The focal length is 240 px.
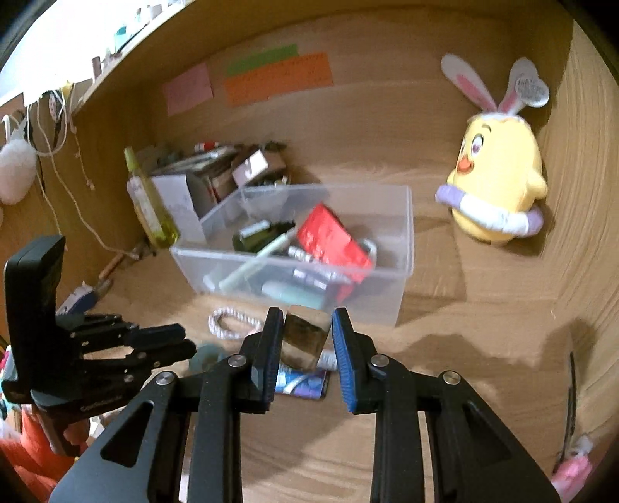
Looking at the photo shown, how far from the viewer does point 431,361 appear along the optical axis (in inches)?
6.67

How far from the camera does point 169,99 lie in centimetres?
39.2

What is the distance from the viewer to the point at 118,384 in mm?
98

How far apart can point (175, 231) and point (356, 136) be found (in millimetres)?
388

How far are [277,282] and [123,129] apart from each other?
1.788ft

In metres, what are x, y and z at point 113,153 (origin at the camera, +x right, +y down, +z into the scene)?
(-0.438, -0.238, 0.376)

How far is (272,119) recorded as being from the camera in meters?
0.382

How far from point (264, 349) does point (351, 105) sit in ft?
1.253

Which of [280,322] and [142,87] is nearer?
[280,322]

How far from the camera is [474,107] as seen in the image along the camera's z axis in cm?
24.7

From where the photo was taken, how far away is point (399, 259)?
0.279 meters

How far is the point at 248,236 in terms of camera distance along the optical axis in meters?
0.293

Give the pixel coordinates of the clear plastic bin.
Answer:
(404, 247)

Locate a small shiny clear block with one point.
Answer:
(305,341)

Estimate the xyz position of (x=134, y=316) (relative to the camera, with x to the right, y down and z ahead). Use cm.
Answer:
(-25.5, 8.9, 28.1)

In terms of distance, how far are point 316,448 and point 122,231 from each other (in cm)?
56.3

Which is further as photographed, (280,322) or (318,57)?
(318,57)

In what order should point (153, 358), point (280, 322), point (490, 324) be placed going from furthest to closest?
point (490, 324), point (153, 358), point (280, 322)

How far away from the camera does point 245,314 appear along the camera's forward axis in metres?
0.257
